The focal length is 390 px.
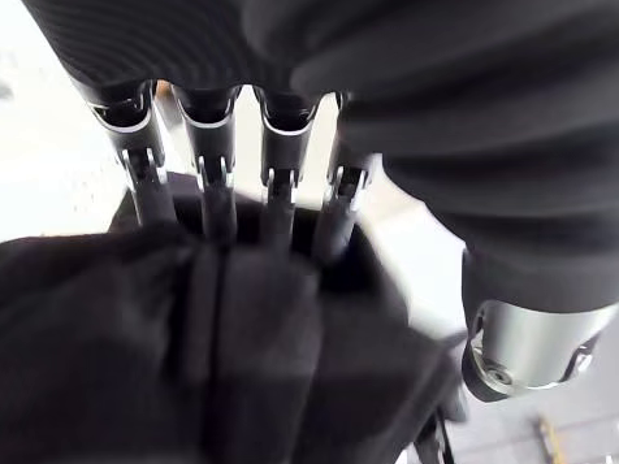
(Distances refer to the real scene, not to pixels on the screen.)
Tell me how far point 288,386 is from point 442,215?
6.0cm

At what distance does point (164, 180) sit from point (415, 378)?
0.105 metres

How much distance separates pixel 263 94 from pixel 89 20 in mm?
51

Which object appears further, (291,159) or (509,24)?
(291,159)

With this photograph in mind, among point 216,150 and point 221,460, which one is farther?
point 216,150

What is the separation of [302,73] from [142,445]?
8.8 centimetres

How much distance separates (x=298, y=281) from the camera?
12.4 cm

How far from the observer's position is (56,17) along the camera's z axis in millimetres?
76

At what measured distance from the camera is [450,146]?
0.063 meters

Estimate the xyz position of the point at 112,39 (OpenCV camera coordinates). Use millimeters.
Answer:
(-38, -37, 78)

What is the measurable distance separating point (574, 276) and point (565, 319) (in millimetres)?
23

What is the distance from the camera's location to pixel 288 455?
0.096m

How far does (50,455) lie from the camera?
0.083m

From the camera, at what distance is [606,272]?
0.246ft

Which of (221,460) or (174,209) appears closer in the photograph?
(221,460)

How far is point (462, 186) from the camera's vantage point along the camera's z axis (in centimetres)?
6.9

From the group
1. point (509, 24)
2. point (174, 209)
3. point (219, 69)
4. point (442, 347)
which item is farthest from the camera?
point (174, 209)

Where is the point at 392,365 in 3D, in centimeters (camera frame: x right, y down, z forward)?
(2.4, 4.0, 11.4)

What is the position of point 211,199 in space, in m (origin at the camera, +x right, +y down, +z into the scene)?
(-0.034, -0.011, 0.135)

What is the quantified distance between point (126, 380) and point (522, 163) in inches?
3.91

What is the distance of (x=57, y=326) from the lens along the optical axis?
101mm

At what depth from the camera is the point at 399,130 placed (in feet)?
0.216

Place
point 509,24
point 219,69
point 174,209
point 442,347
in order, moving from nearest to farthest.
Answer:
1. point 509,24
2. point 219,69
3. point 442,347
4. point 174,209
